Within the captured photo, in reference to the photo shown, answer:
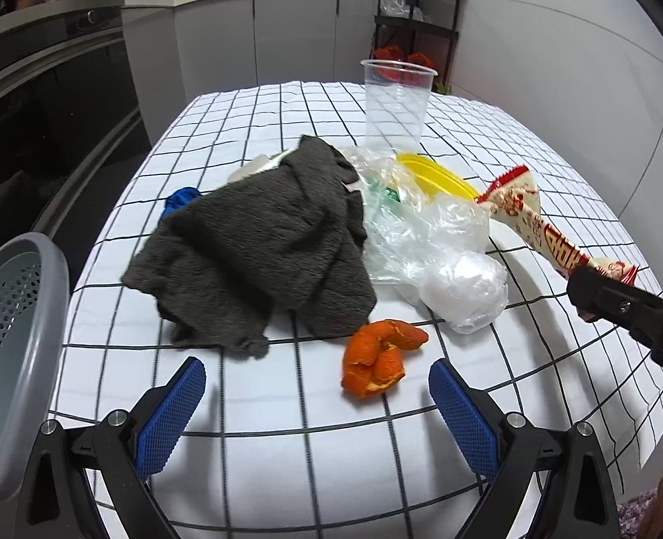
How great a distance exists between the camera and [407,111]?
0.23 metres

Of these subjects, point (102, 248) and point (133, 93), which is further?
point (133, 93)

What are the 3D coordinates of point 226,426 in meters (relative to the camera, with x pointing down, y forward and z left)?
(0.073, 0.110, 0.048)

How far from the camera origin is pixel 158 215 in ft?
0.65

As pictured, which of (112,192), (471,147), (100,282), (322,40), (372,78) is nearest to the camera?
(100,282)

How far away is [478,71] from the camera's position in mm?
669

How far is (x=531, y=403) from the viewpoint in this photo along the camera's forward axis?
11.8 cm

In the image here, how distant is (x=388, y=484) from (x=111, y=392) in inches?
5.92

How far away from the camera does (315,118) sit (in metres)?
0.33

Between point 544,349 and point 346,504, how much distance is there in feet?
0.49

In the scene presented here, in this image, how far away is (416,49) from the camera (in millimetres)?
954

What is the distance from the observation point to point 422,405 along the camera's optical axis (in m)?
0.12

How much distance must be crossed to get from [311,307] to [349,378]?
3.7cm

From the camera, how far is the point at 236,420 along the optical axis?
0.367ft

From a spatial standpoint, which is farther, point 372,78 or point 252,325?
point 372,78

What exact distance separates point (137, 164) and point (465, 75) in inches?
44.46

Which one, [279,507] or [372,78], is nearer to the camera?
[279,507]

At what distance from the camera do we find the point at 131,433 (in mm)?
54

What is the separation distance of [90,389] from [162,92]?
1.12 m

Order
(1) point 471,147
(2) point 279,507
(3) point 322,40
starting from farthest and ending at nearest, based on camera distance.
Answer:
1. (3) point 322,40
2. (1) point 471,147
3. (2) point 279,507

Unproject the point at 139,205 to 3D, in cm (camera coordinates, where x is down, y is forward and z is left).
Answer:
(-6.0, 20.6, 17.1)

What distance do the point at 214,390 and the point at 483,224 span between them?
17.7 centimetres

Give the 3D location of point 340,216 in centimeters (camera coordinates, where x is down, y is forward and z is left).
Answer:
(-2.2, 11.6, -0.4)
